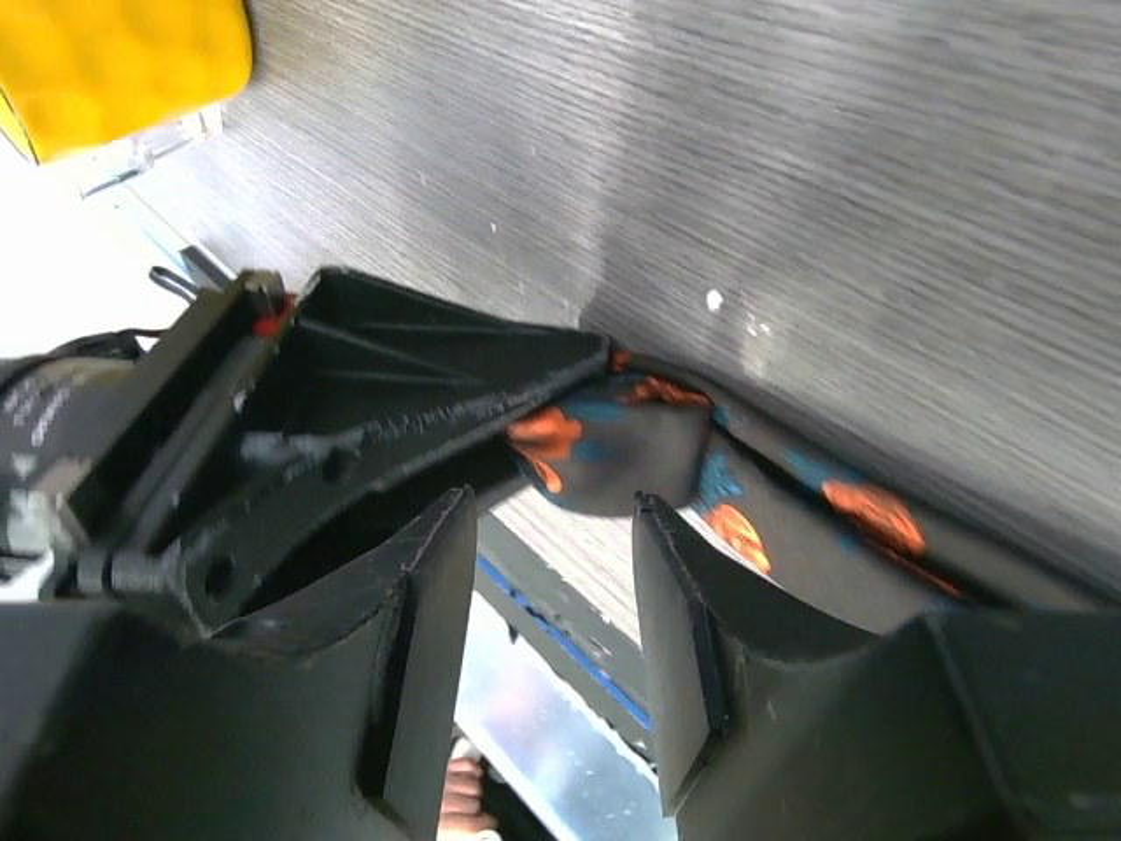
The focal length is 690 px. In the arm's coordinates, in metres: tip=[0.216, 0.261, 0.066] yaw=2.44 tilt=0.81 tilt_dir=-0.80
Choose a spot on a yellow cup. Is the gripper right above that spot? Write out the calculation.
Yellow cup: at (95, 70)
Where the gripper would land: (674, 410)
Offset right in the picture: about -0.205 m
Offset up in the picture: about 0.040 m
Picture right, in the arm's axes = (cos(yaw), sin(yaw)) = (cos(2.44), sin(2.44)) = (-0.764, 0.645)
Picture up, in the arm's axes = (-sin(yaw), cos(yaw)) = (-0.645, -0.764)
Move = offset right * picture right + offset up * picture up = -0.205 * (-0.764, 0.645) + 0.040 * (-0.645, -0.764) = (0.131, -0.163) m
Target = tip + move = (0.216, 0.261) + (0.131, -0.163) = (0.347, 0.098) m
Length of the move = sqrt(0.131^2 + (-0.163)^2) = 0.209 m
Lined up (within 0.02 m)? 0.209 >= 0.02, so no
